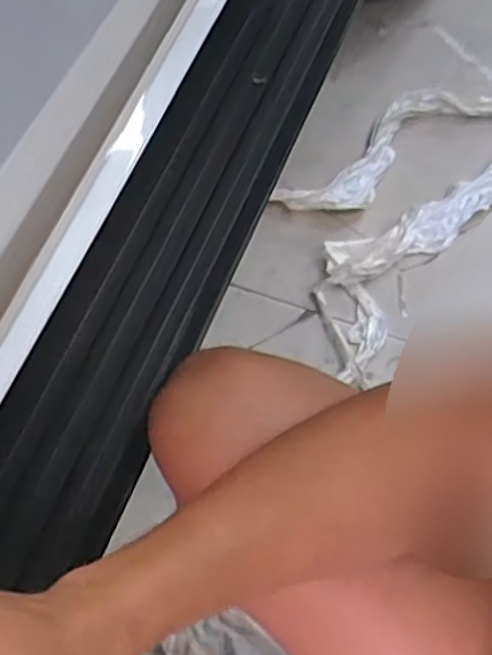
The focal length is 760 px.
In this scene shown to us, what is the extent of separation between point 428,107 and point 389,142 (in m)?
0.082

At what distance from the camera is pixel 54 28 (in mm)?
446

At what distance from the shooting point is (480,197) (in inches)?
42.04

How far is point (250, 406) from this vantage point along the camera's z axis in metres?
0.474

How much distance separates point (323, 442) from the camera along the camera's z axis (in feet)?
1.372

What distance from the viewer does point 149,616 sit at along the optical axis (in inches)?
13.83

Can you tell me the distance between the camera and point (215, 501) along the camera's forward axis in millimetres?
396

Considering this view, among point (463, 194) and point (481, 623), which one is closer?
point (481, 623)

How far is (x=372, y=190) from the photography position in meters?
1.087

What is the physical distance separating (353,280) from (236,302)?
164 mm

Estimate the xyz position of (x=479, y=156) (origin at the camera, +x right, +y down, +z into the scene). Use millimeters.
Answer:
(339, -248, 1119)

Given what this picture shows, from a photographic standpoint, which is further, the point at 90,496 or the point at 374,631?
the point at 90,496

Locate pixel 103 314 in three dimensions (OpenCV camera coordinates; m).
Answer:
(-0.122, -0.011, 0.646)

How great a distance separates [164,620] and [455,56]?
3.445 ft

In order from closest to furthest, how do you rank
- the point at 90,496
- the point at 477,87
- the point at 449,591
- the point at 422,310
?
the point at 449,591
the point at 90,496
the point at 422,310
the point at 477,87

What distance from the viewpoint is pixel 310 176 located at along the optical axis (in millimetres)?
1261

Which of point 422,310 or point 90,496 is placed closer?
point 90,496

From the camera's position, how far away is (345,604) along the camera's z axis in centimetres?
46.1

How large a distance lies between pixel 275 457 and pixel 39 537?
0.221 m

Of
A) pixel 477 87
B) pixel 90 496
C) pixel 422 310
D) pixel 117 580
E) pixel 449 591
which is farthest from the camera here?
pixel 477 87

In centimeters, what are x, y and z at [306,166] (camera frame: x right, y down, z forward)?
(9.8, -26.1, 124.5)

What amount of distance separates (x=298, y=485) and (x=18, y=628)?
0.156 m

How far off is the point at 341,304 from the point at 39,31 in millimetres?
632
